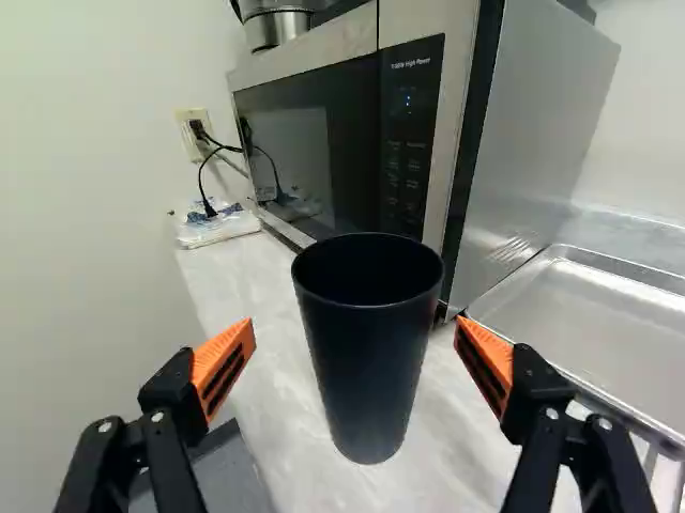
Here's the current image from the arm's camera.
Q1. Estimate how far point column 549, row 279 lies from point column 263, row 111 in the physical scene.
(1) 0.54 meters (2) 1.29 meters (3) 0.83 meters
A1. (1)

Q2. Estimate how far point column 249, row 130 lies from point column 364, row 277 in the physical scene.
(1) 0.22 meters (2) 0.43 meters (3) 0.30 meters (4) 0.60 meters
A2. (2)

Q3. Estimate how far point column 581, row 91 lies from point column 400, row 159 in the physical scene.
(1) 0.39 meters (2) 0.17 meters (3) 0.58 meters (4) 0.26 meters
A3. (4)

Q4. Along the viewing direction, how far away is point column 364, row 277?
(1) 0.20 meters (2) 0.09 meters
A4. (1)

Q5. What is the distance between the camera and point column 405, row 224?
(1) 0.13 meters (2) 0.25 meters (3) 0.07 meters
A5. (2)

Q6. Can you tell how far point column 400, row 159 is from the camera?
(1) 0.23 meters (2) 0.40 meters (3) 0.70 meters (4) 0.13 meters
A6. (1)

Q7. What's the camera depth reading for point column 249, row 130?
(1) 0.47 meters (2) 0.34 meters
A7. (1)

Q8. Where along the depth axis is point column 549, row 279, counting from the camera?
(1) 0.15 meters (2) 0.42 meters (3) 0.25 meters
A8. (2)

